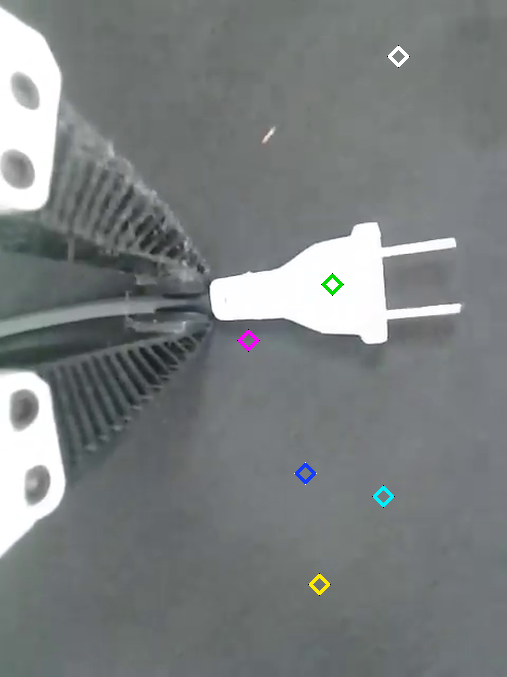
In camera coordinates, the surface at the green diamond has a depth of 0.11 m.
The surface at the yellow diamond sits 0.12 m from the camera.
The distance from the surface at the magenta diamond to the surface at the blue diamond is 0.04 m.
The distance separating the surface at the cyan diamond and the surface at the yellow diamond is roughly 0.03 m.
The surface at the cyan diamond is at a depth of 0.12 m.
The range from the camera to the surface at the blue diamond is 0.12 m.
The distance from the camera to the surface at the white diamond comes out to 0.11 m.
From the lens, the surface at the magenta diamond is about 0.13 m away.
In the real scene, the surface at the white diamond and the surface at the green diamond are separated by 0.05 m, point to point.
